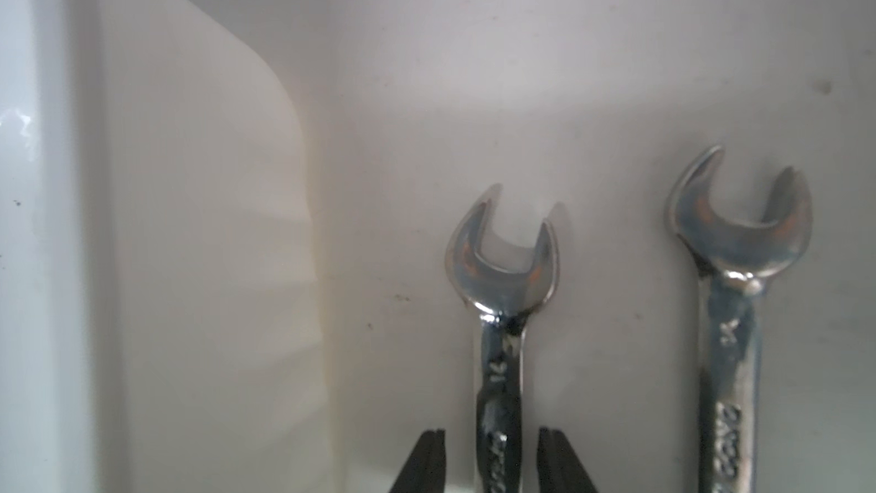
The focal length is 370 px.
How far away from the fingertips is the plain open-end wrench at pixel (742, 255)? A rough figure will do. 8 centimeters in a straight line.
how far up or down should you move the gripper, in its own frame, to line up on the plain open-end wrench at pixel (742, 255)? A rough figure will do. Go 5 centimeters up.
